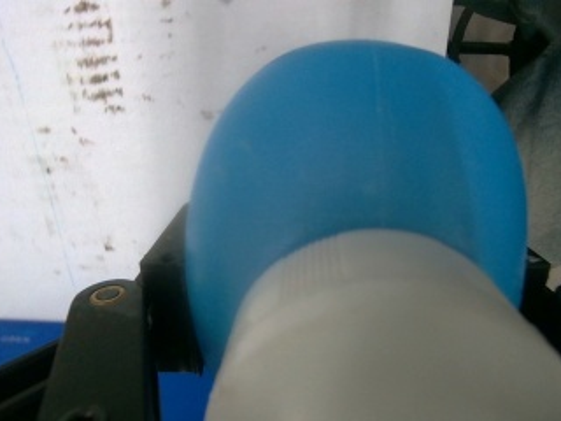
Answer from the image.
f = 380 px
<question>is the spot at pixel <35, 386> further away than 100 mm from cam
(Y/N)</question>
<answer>N</answer>
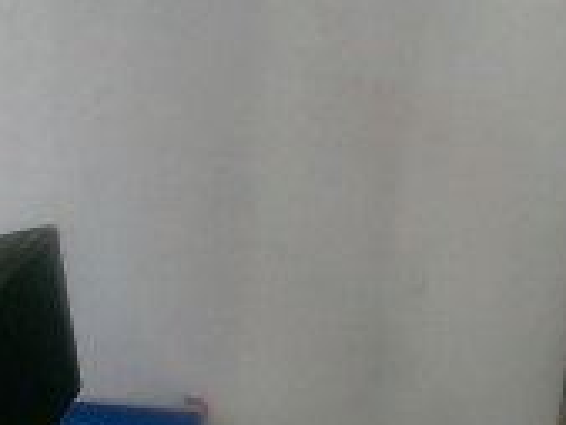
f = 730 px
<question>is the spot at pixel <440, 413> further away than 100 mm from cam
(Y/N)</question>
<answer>Y</answer>
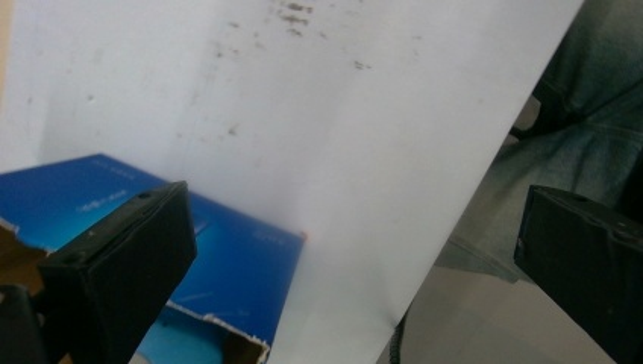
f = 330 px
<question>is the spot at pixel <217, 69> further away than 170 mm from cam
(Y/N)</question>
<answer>Y</answer>
